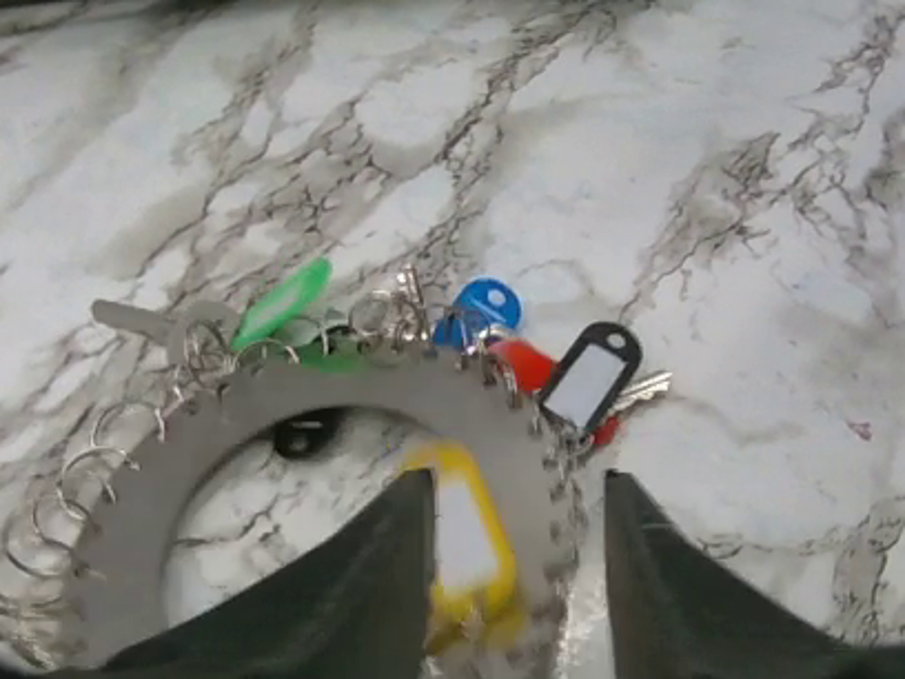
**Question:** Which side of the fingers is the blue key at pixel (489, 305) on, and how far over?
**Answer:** Left by 16mm.

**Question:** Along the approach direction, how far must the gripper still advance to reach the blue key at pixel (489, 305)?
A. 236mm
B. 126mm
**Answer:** B

